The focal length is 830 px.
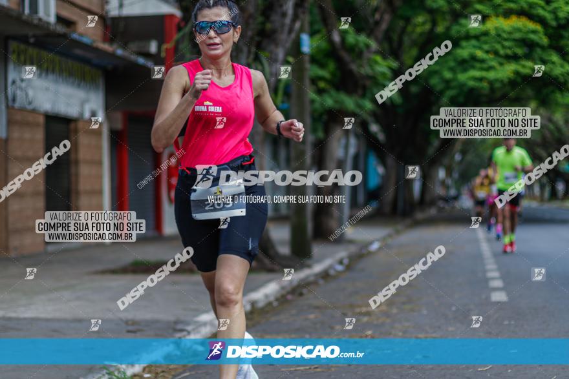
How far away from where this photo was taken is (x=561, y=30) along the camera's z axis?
6.77 meters

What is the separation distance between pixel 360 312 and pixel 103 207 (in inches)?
436

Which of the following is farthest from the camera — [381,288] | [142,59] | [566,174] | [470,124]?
[566,174]

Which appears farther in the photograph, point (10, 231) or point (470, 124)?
point (10, 231)

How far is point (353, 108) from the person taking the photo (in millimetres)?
16688

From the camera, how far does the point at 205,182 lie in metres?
4.13

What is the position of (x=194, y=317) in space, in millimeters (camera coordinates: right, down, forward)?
(-787, 1116, 7250)

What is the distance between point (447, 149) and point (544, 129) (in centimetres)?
2484

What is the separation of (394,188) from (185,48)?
2355 cm

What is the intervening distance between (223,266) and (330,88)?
14.6 metres

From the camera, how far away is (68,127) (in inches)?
651

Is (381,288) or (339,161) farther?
(339,161)

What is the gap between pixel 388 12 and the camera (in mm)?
18812

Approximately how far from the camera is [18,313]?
7367 mm

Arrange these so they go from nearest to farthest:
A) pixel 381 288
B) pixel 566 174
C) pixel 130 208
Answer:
pixel 381 288
pixel 130 208
pixel 566 174

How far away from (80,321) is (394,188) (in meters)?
26.8

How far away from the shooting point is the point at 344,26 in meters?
10.6

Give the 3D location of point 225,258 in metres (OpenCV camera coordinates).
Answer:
(-0.29, 0.34, 4.09)

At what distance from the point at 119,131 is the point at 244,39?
32.0 feet

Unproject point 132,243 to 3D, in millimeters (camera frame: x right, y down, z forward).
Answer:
(-3239, 1155, 17688)

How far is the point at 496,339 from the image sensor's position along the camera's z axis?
6242mm

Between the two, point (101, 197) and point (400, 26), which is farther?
point (400, 26)

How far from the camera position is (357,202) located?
157 feet
